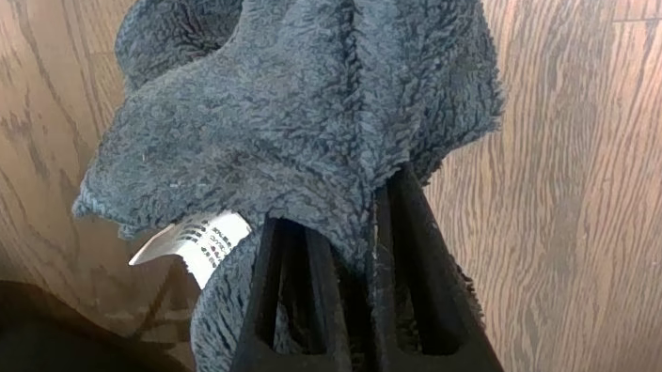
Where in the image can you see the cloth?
[329,64]

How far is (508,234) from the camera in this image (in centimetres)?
51.1

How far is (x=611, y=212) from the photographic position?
0.508 metres

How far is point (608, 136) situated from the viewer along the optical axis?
1.561ft

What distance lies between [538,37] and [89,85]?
332 millimetres

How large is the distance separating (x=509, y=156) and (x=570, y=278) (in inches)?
5.35

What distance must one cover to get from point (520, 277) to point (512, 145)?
4.98 inches

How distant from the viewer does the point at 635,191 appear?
1.645ft

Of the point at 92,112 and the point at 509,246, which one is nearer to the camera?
the point at 92,112

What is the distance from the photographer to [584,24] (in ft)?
1.427

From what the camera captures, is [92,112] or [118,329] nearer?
[92,112]

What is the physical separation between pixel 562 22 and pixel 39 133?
15.79 inches

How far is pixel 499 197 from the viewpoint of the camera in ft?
1.628

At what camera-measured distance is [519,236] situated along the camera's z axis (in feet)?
1.682

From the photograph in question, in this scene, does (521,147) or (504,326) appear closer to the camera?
(521,147)

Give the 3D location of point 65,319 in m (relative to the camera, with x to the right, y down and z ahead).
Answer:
(-0.248, 0.125, 0.549)

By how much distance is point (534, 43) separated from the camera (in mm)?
440

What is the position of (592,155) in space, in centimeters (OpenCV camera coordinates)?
(20.3, -2.4, 48.2)
